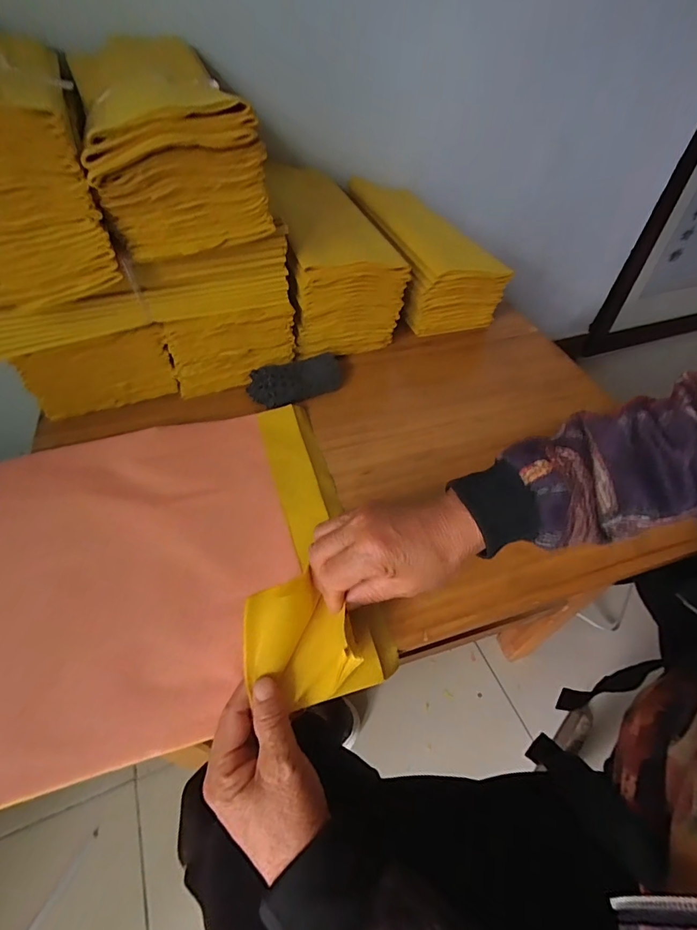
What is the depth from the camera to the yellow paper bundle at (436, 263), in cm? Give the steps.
Opposite edges: (347, 186), (499, 304)
Real size across the view ≈ 30.5 cm
Size in the image = √((499 − 347)² + (304 − 186)²) = 192 px
Focal length ≈ 420 px
Depth = focal length × real size / size in the image = 420 × 30.5 / 192 = 66.7 cm
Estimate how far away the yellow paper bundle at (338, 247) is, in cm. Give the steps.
Opposite edges: (312, 169), (348, 354)
Real size across the view ≈ 27.0 cm
Size in the image = √((348 − 312)² + (354 − 169)²) = 188 px
Depth = focal length × real size / size in the image = 420 × 27.0 / 188 = 60.3 cm
